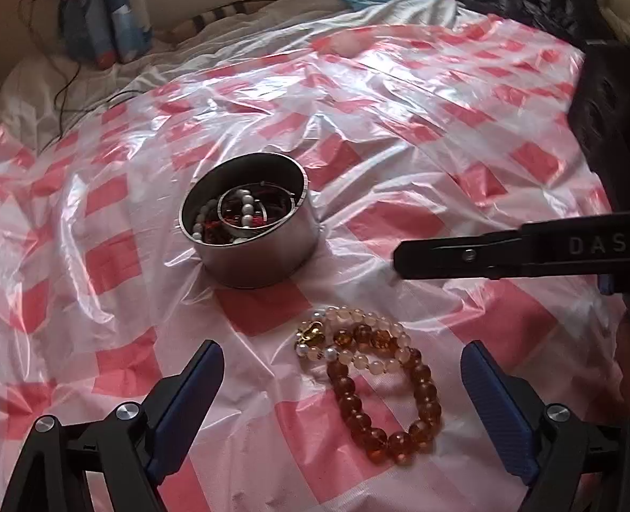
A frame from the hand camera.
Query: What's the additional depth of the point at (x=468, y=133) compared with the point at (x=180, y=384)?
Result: 23.2 centimetres.
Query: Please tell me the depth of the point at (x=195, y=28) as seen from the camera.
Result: 77.9 centimetres.
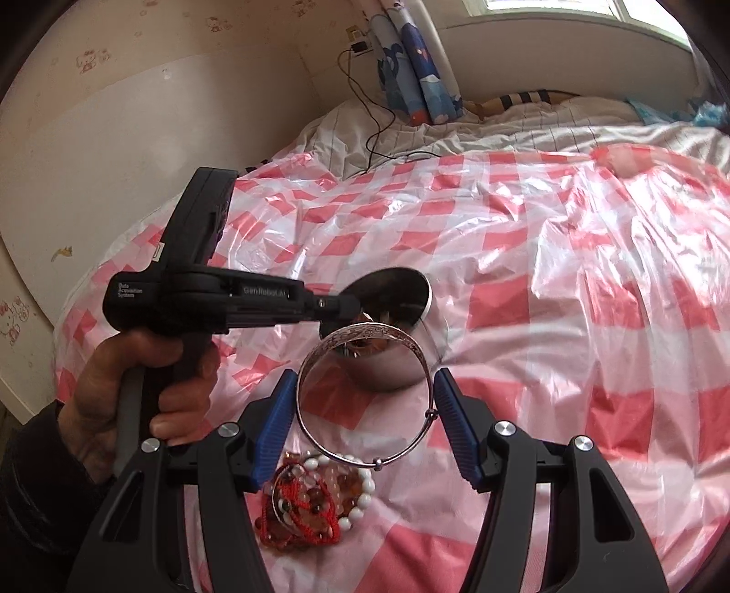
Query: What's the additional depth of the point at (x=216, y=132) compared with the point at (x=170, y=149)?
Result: 10.6 centimetres.
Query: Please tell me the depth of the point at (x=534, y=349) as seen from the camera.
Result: 17.0 centimetres.
